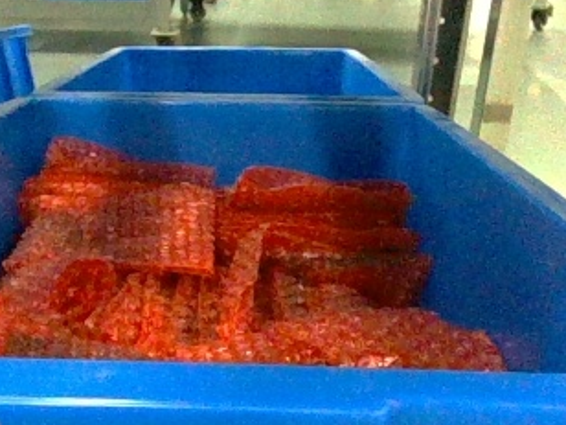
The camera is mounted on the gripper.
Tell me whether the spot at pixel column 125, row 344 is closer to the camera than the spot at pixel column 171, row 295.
Yes
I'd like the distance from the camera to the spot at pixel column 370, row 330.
Approx. 0.378 m
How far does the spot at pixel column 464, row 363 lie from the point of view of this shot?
Approx. 0.359 m
